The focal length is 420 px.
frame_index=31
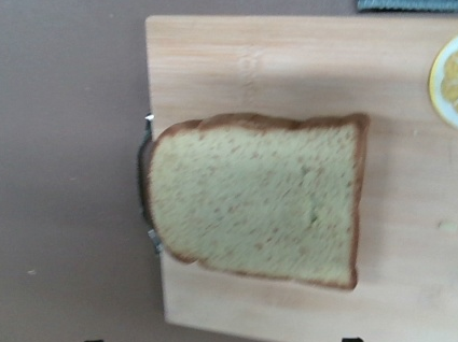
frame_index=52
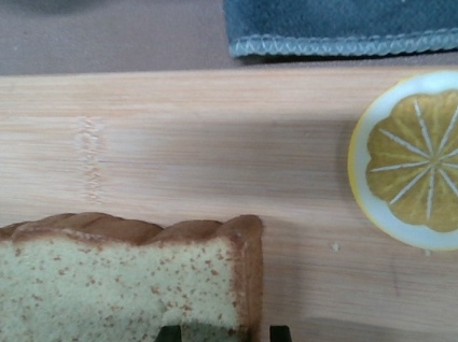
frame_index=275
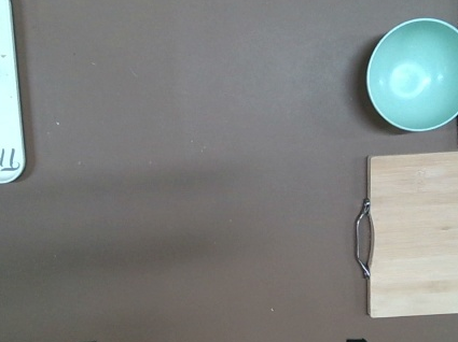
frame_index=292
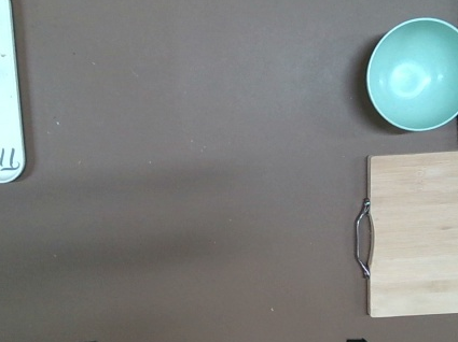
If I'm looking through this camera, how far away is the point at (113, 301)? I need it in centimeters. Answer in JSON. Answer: {"answer_cm": 60.9}
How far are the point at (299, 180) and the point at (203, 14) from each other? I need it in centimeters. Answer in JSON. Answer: {"answer_cm": 25.3}
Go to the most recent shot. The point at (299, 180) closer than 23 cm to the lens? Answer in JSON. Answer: {"answer": false}
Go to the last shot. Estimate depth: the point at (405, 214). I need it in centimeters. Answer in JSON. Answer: {"answer_cm": 55.8}
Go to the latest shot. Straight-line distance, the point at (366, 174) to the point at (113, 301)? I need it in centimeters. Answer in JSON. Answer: {"answer_cm": 40.5}
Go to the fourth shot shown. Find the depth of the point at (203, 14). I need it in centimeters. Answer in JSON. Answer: {"answer_cm": 55.1}
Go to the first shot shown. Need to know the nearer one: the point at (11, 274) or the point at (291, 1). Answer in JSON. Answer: {"answer": "point at (291, 1)"}
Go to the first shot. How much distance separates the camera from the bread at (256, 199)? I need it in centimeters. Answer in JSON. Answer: {"answer_cm": 27.0}
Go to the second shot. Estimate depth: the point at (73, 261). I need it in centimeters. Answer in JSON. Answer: {"answer_cm": 17.0}
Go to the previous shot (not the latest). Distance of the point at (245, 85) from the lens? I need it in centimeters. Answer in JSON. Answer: {"answer_cm": 56.0}
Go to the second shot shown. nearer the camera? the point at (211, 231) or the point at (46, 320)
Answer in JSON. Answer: {"answer": "point at (211, 231)"}
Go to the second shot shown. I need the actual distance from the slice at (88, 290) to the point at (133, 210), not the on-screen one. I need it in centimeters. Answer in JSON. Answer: {"answer_cm": 3.7}
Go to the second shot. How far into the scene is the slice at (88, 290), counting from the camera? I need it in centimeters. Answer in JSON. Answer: {"answer_cm": 17.0}
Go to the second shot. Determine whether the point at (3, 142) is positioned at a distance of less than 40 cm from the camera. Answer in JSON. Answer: {"answer": true}
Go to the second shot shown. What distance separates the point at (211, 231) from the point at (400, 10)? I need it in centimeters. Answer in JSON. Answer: {"answer_cm": 10.0}
